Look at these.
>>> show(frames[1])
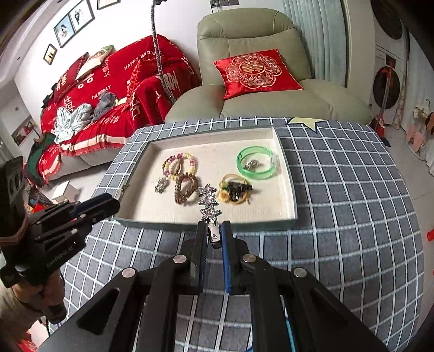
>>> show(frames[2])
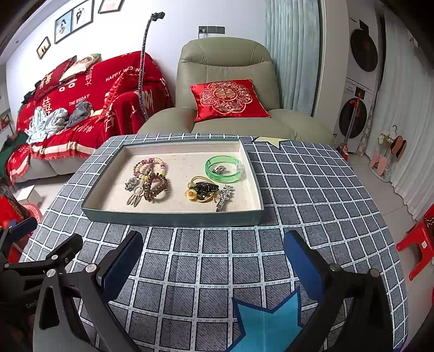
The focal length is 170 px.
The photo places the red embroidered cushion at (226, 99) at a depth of 0.857 metres.
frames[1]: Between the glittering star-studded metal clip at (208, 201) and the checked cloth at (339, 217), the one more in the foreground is the glittering star-studded metal clip.
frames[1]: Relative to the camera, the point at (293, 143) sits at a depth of 0.320 metres.
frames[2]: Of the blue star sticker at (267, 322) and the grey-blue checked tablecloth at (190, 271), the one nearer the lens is the blue star sticker.
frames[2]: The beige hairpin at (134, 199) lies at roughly 0.272 metres from the camera.
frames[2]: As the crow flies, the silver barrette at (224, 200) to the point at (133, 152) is 0.268 metres.
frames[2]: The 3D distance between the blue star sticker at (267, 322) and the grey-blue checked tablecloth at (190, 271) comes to 0.115 metres.
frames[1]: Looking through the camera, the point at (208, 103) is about 0.685 metres away.
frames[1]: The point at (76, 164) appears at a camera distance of 1.220 metres.
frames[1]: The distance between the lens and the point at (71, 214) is 0.142 metres.
